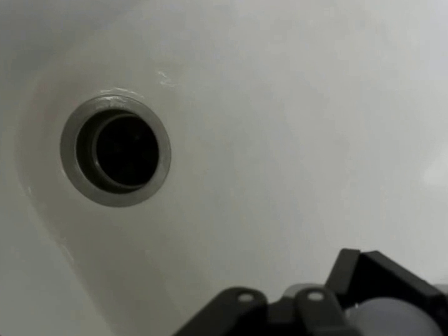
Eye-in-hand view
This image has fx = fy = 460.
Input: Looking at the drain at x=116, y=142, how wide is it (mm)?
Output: 114
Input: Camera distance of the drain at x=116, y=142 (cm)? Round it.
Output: 47
